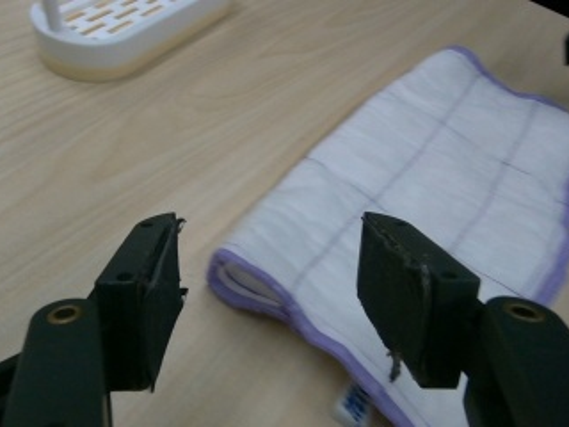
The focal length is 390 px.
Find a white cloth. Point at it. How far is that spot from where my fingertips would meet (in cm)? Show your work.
Where the fingertips would meet: pixel (275, 235), depth ≈ 11.2 cm
White cloth: pixel (457, 155), depth ≈ 24.7 cm
Forward = object depth - fingertip depth = 24.7 - 11.2 = 13.5 cm
Right of the fingertips ≈ 13.1 cm
Down from the fingertips ≈ -4.3 cm
Distance = √(forward² + right² + down²) = √(13.5² + 13.1² + (-4.3)²) = 19.3 cm
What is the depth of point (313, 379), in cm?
14.8
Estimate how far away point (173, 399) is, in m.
0.135
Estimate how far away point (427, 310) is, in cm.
7.1
